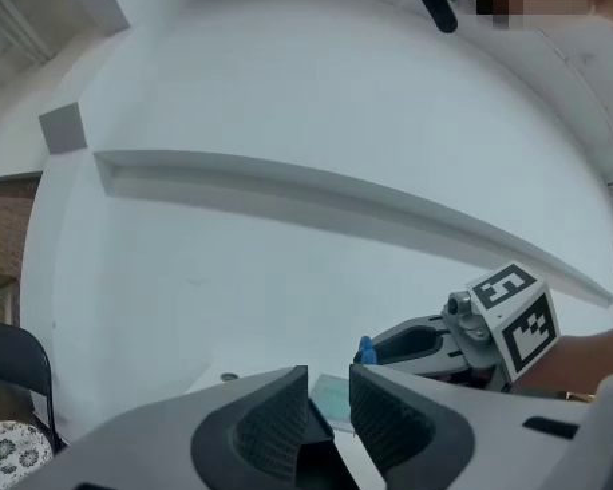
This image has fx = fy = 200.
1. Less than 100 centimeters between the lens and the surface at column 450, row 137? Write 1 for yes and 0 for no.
1
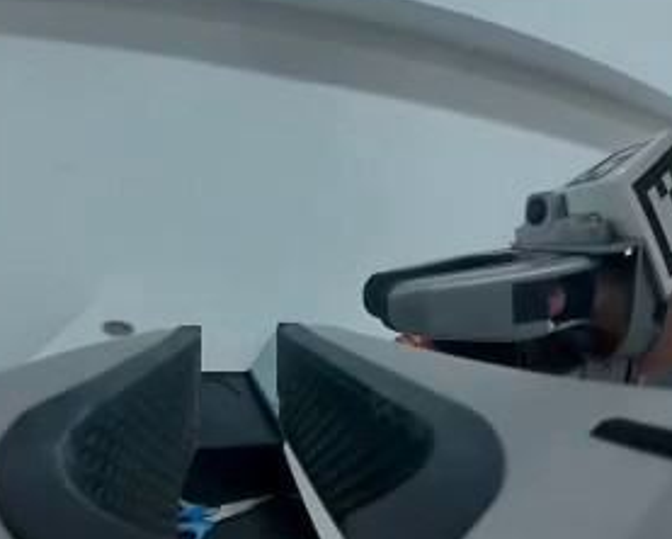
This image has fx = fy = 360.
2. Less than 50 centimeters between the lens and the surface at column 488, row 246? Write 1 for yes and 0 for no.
0
